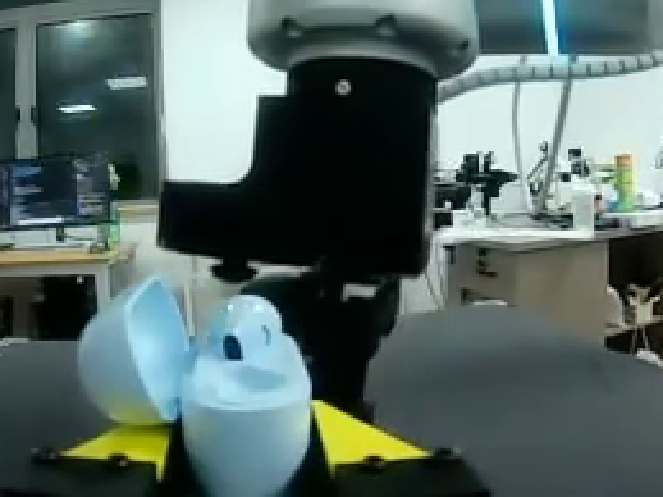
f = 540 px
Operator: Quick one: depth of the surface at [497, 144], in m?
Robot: 2.776 m
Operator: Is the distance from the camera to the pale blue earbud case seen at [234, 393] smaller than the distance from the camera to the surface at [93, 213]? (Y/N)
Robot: Y
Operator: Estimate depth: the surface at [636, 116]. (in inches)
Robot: 115.0 in
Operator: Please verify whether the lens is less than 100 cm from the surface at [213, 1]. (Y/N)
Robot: N
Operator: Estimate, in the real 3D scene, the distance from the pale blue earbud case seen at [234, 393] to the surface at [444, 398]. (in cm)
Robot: 36.4 cm
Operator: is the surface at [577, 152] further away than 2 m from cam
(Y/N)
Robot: Y
